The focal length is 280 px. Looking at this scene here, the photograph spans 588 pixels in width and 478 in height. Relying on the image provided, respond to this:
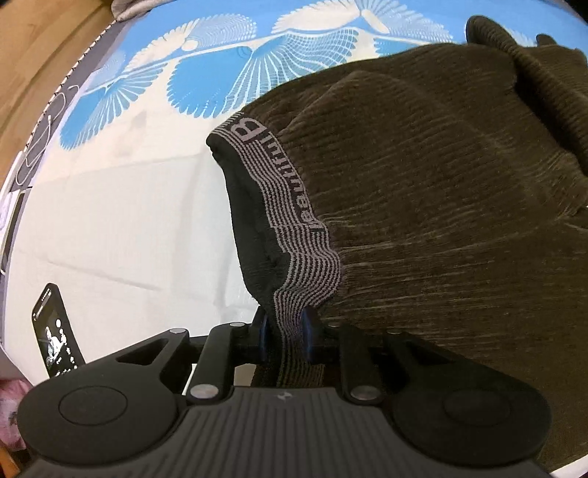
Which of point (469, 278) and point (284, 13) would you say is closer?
point (469, 278)

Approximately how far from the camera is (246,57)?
1.014 ft

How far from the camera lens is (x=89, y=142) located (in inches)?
13.07

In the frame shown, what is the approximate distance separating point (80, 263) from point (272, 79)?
31.6 cm

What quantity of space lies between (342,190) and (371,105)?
0.07 m

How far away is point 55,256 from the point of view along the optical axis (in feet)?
0.92

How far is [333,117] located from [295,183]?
5.2cm

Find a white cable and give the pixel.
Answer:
[47, 132]

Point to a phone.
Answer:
[55, 331]

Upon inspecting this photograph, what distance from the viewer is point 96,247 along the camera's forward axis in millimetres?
264

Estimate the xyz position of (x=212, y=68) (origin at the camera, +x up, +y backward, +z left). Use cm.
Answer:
(24.8, -31.6, 10.4)

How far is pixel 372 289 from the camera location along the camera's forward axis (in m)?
0.15

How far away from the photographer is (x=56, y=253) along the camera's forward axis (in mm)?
280

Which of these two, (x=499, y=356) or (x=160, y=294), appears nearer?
(x=499, y=356)

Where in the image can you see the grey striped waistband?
[294,235]

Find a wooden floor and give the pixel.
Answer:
[32, 55]

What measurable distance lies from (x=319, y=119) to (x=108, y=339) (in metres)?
0.28

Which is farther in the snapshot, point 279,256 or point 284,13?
point 284,13

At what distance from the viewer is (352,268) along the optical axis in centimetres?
15.4

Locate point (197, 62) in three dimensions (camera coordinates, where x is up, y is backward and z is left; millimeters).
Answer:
(276, -331, 135)

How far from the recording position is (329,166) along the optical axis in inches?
6.44
